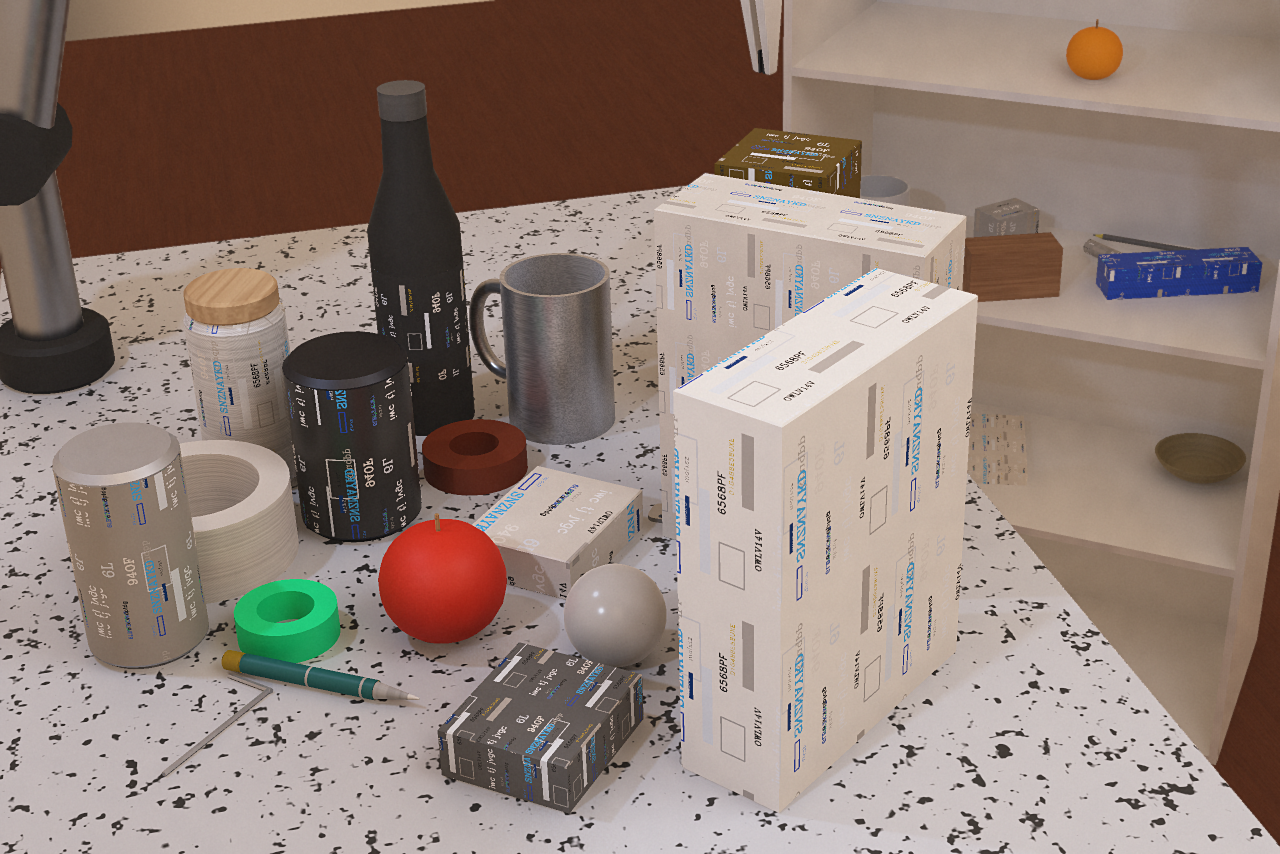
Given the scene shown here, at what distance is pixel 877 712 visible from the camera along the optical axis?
0.959m

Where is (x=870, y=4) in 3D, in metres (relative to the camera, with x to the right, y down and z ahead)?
(0.294, -0.539, 2.391)

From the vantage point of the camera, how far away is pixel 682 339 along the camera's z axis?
1060 mm

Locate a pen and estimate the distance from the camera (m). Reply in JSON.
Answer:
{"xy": [311, 676], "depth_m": 0.999}

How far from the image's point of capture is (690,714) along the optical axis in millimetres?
916

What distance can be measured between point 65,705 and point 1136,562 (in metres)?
1.894

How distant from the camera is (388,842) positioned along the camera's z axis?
0.893 m

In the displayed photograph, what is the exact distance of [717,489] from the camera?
84.3cm

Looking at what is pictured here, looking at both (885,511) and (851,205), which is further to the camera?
(851,205)

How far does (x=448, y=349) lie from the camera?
123.0 centimetres

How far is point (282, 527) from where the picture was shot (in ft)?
3.606

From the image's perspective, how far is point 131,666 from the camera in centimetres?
101.9

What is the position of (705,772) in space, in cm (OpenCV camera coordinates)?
(3.2, 17.1, 92.6)

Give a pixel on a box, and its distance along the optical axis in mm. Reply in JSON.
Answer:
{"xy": [820, 529], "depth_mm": 856}

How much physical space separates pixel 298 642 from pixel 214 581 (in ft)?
0.278

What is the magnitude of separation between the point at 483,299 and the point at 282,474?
21.3 cm

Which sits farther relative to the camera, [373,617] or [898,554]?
[373,617]

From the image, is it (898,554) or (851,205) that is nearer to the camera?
(898,554)

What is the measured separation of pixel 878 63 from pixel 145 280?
3.299 ft
